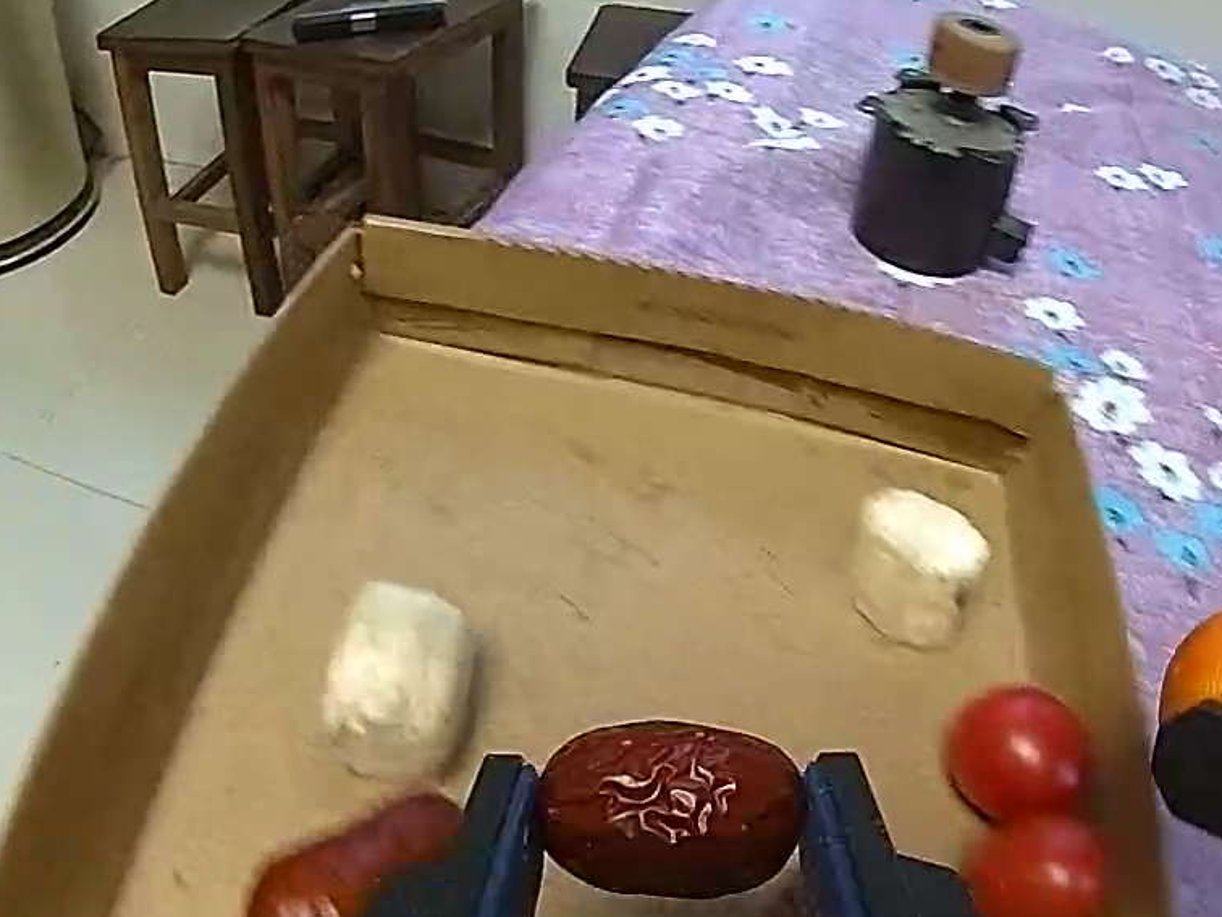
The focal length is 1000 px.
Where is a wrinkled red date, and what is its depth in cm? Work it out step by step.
Pixel: (648, 804)
Edge pixels: (671, 722), (671, 896)
Span in the image = 896 - 722 = 174 px
Actual span ≈ 2.1 cm
Distance = focal length · actual span / span in the image = 1000 · 2.1 / 174 = 12.1 cm
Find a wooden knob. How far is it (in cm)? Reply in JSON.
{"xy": [972, 59], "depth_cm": 31.4}
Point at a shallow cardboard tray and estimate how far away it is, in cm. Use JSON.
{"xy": [631, 468], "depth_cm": 26.0}
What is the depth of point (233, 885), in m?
0.171
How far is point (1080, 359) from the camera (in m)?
0.331
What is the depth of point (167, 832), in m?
0.175
